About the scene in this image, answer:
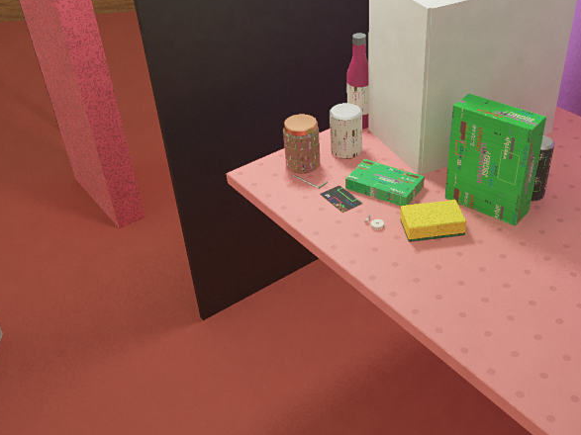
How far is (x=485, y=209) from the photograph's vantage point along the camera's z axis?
4.541ft

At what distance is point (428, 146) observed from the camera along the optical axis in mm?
1481

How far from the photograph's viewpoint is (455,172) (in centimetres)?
138.9

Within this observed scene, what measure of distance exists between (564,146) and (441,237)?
1.504ft

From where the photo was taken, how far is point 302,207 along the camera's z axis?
145.3 centimetres

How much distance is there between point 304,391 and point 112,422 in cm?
54.2

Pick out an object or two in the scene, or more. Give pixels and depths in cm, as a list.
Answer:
- sponge (433, 220): 132.8 cm
- bottle (358, 77): 160.8 cm
- box (493, 157): 130.7 cm

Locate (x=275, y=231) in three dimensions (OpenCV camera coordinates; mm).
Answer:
(-48, 46, 2209)

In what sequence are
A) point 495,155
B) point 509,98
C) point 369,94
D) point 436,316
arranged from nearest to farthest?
point 436,316 → point 495,155 → point 509,98 → point 369,94

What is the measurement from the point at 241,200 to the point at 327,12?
0.59 meters

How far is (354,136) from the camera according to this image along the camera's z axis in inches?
61.18

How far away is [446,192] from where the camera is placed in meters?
1.43

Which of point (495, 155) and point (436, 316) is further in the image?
point (495, 155)

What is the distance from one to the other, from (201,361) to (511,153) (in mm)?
1187

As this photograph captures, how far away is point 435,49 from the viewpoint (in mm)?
1345

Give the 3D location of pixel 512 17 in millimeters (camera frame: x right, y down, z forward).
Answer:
(450, -407, 1379)

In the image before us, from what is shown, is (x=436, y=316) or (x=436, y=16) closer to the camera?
(x=436, y=316)

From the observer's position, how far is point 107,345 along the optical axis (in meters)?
2.15
